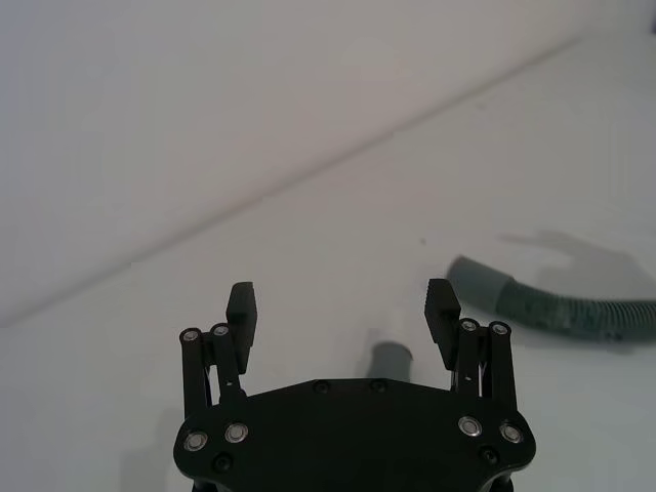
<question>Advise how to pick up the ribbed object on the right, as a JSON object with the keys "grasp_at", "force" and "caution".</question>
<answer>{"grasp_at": "the smooth grey end", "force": "gentle but firm", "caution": "the ribbed part may bend or swing when lifted"}</answer>
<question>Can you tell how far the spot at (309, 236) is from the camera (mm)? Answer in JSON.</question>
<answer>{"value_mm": 378}</answer>
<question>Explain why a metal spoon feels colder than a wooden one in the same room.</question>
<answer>Metal conducts heat away from your hand faster than wood does.</answer>
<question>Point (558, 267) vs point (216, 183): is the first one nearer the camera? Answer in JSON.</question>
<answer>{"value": true}</answer>
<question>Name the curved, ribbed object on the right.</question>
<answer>A flexible hose</answer>
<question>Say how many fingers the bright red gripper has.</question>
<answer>Two, but the gripper is black.</answer>
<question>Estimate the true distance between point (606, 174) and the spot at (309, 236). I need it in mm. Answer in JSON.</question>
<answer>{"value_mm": 334}</answer>
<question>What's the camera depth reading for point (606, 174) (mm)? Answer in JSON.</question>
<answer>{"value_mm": 436}</answer>
